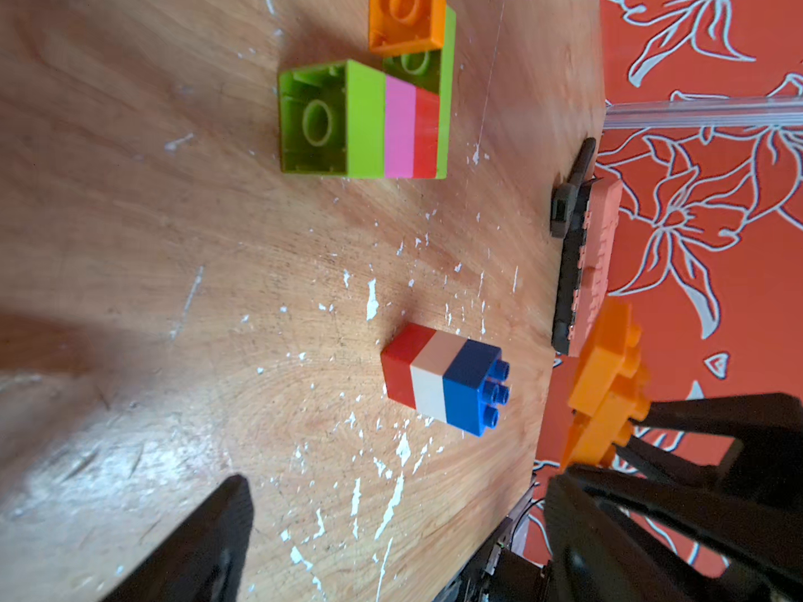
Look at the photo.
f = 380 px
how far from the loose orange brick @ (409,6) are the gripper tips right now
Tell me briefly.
The Euclidean distance from the gripper fingertips to the loose orange brick @ (409,6) is 0.16 meters.

